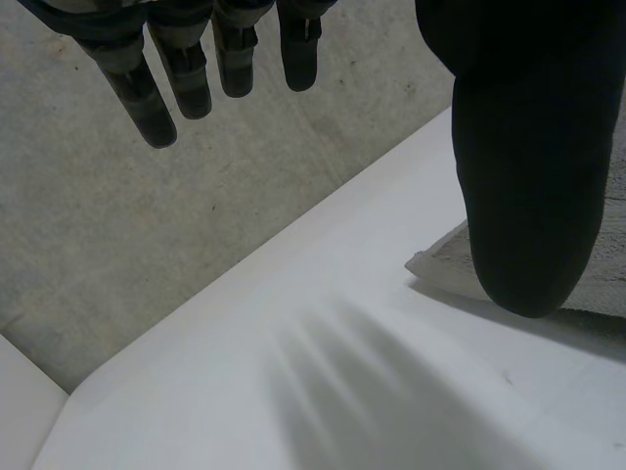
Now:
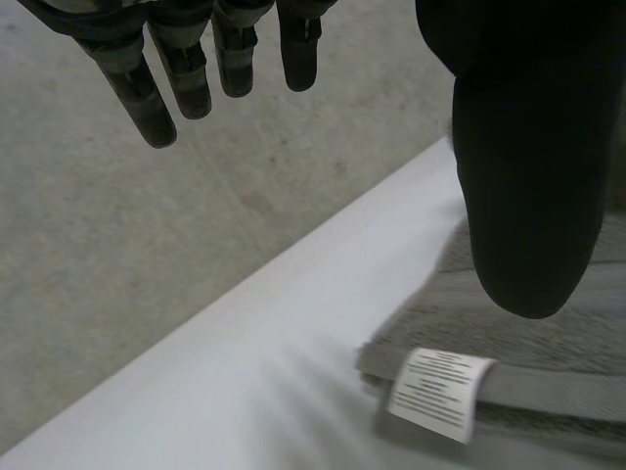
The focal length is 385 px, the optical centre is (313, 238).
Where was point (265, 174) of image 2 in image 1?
[334, 98]
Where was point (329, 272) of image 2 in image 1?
[411, 186]
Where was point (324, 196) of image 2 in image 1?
[393, 120]
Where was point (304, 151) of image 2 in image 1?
[373, 72]
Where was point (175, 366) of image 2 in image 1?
[263, 277]
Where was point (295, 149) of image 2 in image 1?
[364, 70]
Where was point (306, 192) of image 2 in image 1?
[375, 116]
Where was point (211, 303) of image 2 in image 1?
[285, 227]
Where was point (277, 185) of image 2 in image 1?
[346, 109]
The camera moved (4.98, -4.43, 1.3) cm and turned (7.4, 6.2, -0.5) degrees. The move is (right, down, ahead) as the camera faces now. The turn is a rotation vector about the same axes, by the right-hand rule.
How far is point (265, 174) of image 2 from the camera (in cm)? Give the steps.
Match in image 1: (334, 98)
Lens distortion: small
Corrected for the turn = (334, 98) rotated by (-7.4, -6.2, 0.5) degrees = (293, 152)
Disparity in x = 293 - 265 = 28 px
Pixels from centre = 293 - 313 = -20 px
Depth = (focal length * move right - pixels from centre * move ahead) / disparity = (385 * 4.98 - (-20) * 1.3) / 28 = (1917.3 - (-26)) / 28 = 1943.3 / 28 = 69.4 cm
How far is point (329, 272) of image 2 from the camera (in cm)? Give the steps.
Match in image 1: (411, 186)
Lens distortion: small
Corrected for the turn = (411, 186) rotated by (-7.4, -6.2, 0.5) degrees = (367, 237)
Disparity in x = 367 - 329 = 38 px
Pixels from centre = 367 - 313 = 54 px
Depth = (focal length * move right - pixels from centre * move ahead) / disparity = (385 * 4.98 - 54 * 1.3) / 38 = (1917.3 - 70.2) / 38 = 1847.1 / 38 = 48.6 cm
